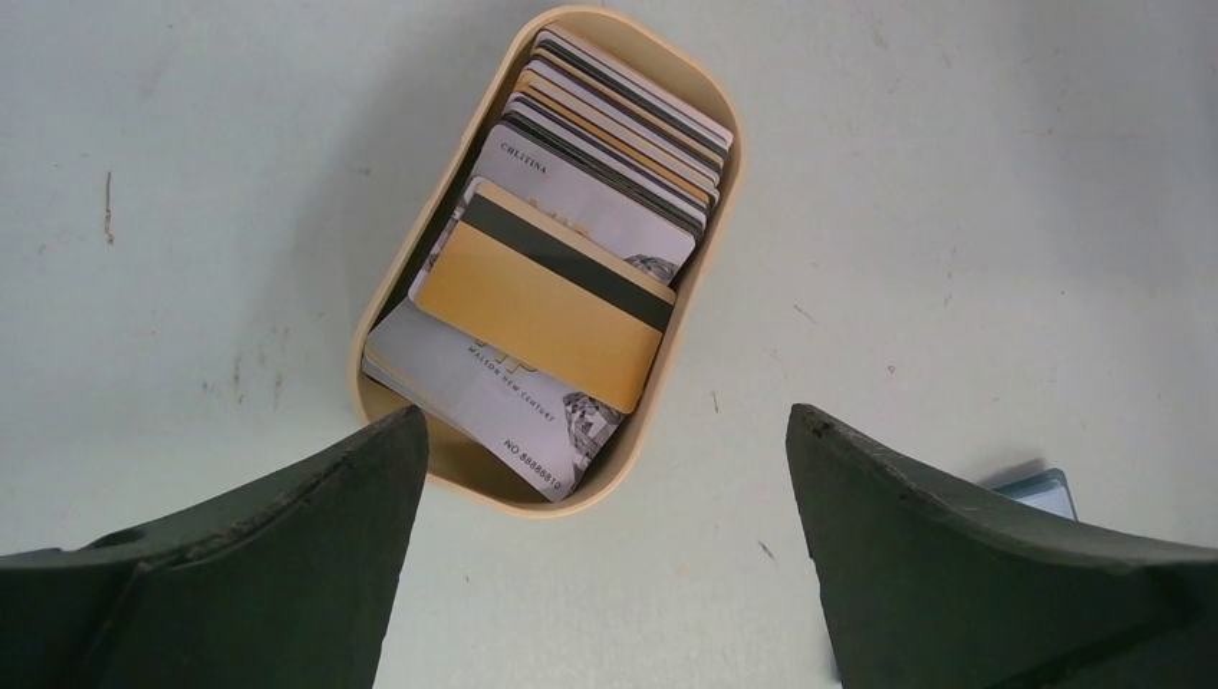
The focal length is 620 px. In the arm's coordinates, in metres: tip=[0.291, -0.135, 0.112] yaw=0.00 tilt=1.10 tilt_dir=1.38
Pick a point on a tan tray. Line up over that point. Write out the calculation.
Tan tray: pixel (463, 465)
Spot straight below the gripper: (537, 433)
Error right in the image ~ -0.024 m
Error up in the image ~ -0.011 m
Image right, in the arm's axes = (cos(yaw), sin(yaw)) = (cos(0.00), sin(0.00)) = (1.000, 0.000)
Image up, in the arm's axes = (-sin(yaw), cos(yaw)) = (0.000, 1.000)
Move = error right * image right + error up * image up = -0.024 * (1.000, 0.000) + (-0.011) * (0.000, 1.000) = (-0.024, -0.011) m
Target = tip + move = (0.291, -0.135) + (-0.024, -0.011) = (0.267, -0.146) m
Length of the move = sqrt((-0.024)**2 + (-0.011)**2) = 0.026 m
Lined up before moving (within 0.02 m)? 0.026 >= 0.02, so no
